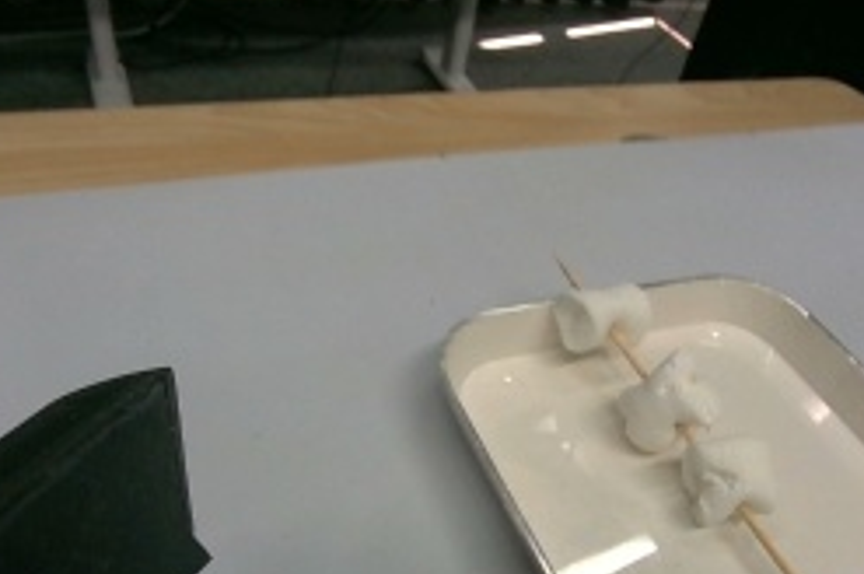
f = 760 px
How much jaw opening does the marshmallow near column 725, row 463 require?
A gripper closing on the marshmallow near column 725, row 463 needs an opening of about 2.6 centimetres.
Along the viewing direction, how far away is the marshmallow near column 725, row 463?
The photo places the marshmallow near column 725, row 463 at a depth of 22.5 centimetres.
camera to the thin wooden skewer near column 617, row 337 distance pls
The camera is separated from the thin wooden skewer near column 617, row 337 by 27.2 centimetres.
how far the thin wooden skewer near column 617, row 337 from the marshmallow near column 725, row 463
The distance from the thin wooden skewer near column 617, row 337 to the marshmallow near column 725, row 463 is 6.6 centimetres.
